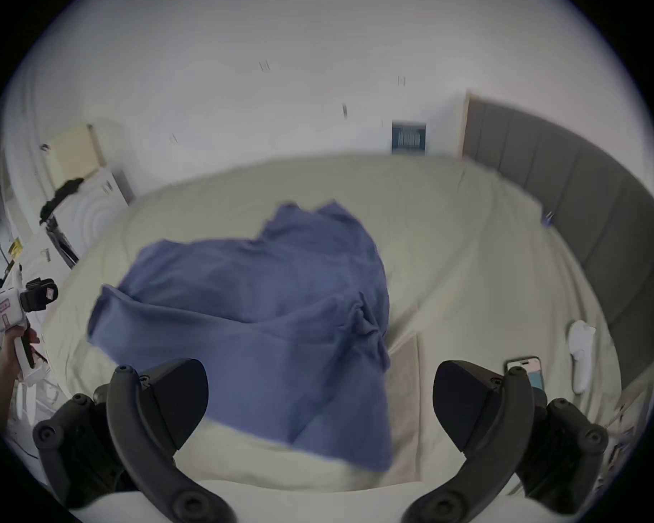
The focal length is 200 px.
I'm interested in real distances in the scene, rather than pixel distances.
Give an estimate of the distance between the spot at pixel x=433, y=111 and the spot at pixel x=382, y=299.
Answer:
1.023 m.
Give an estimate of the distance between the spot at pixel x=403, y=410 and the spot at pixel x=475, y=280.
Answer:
0.248 m.
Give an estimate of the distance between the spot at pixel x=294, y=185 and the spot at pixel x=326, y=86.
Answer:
0.577 m.
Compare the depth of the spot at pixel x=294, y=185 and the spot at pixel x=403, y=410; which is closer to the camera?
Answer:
The spot at pixel x=403, y=410.
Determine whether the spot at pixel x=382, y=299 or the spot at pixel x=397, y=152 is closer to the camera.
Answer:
The spot at pixel x=382, y=299.
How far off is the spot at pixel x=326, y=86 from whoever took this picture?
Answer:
0.711 m.
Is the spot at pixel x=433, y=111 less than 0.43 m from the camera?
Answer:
No.
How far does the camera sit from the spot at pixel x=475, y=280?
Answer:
0.296 m.
